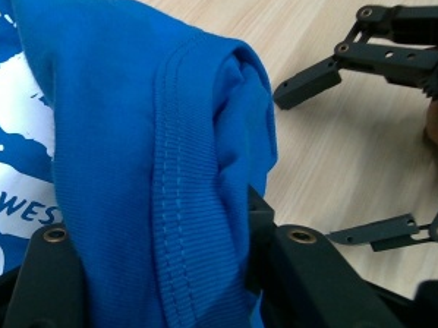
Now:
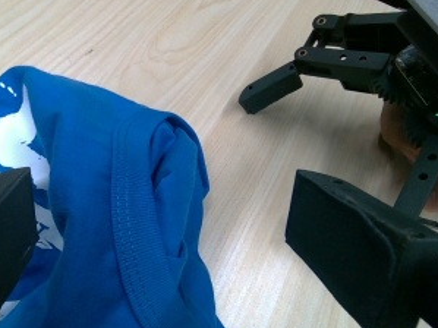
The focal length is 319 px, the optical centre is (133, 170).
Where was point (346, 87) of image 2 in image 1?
[390, 81]
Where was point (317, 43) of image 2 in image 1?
[360, 35]
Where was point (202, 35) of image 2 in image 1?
[234, 24]
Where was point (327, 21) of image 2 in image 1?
[373, 13]
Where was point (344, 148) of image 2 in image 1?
[384, 144]
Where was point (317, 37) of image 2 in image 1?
[360, 28]
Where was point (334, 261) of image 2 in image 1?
on the gripper
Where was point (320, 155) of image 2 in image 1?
[357, 153]
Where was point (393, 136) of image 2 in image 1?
out of view
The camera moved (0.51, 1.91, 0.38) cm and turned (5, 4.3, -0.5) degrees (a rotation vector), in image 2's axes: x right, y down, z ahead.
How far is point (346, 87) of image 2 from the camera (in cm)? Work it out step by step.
Same point in image 1: (390, 81)
Lens distortion: small
With the camera's turn undone = (390, 81) rotated by (-5, -4.3, 0.5) degrees = (349, 116)
Shift in y = 116 - 87 = 29 px
Pixels from centre = 116 - 170 = -54 px
Depth = (focal length × move down - pixels from centre × move ahead) / shift = (319 × 1.91 - (-54) × 0.38) / 29 = (609.29 - (-20.52)) / 29 = 629.81 / 29 = 21.7 cm
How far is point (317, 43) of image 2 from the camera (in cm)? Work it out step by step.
Same point in image 1: (360, 35)
Lens distortion: small
With the camera's turn undone = (360, 35) rotated by (-5, -4.3, 0.5) degrees = (320, 74)
Shift in y = 74 - 43 = 31 px
Pixels from centre = 74 - 170 = -96 px
Depth = (focal length × move down - pixels from centre × move ahead) / shift = (319 × 1.91 - (-96) × 0.38) / 31 = (609.29 - (-36.48)) / 31 = 645.77 / 31 = 20.8 cm
